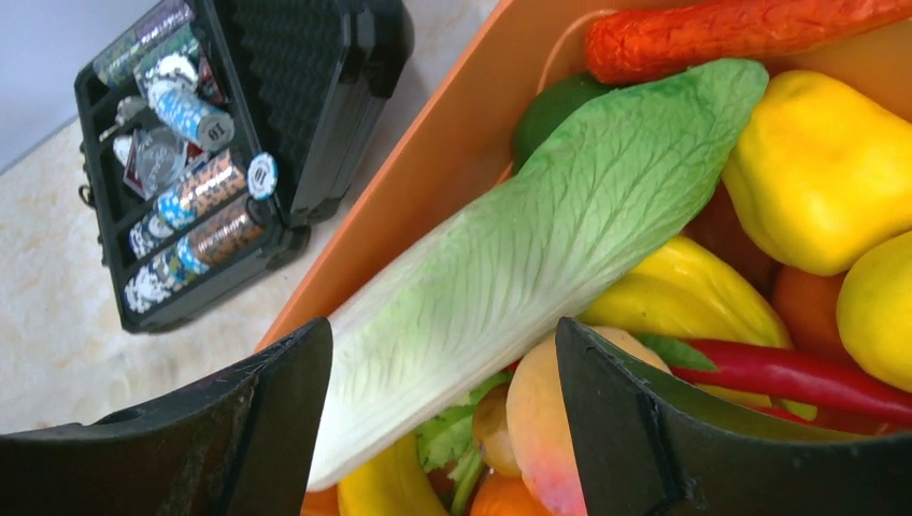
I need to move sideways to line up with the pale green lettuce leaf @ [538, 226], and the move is 4.0cm to the right.
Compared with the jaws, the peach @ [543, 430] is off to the right.
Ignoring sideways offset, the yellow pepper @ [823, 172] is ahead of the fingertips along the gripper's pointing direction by 7.2cm.
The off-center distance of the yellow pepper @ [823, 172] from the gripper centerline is 15.8cm to the right.
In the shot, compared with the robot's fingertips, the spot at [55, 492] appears lower.
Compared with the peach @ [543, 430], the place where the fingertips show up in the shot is higher.
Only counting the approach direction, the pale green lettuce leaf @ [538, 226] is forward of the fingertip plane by 6.4cm.
